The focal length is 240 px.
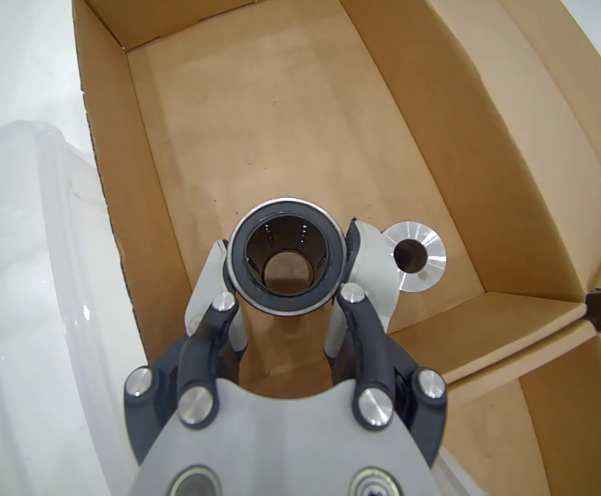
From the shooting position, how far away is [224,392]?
6.1cm

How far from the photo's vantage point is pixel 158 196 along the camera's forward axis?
0.174 meters

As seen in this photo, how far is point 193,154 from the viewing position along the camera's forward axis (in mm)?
185

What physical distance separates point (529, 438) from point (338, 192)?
23.0 centimetres

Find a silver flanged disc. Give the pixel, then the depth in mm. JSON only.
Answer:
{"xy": [435, 257], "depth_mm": 125}

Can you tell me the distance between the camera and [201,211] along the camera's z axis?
0.180m

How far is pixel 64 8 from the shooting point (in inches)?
8.13

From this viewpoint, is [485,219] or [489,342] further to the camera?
[485,219]

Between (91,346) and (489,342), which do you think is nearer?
(91,346)

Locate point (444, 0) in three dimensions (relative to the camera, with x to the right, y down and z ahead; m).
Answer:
(0.090, -0.154, 0.132)

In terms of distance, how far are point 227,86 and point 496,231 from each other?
0.745 feet

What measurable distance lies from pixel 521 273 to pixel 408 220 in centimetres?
7.5

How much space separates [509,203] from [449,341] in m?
0.085

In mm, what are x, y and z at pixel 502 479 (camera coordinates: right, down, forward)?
(146, 168, 158)

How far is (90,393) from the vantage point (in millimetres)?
77

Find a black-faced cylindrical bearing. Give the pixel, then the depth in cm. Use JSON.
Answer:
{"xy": [236, 257], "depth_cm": 10.6}

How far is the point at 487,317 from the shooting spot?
0.138 meters

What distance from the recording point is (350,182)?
18.1 centimetres

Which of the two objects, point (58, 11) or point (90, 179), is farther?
point (58, 11)
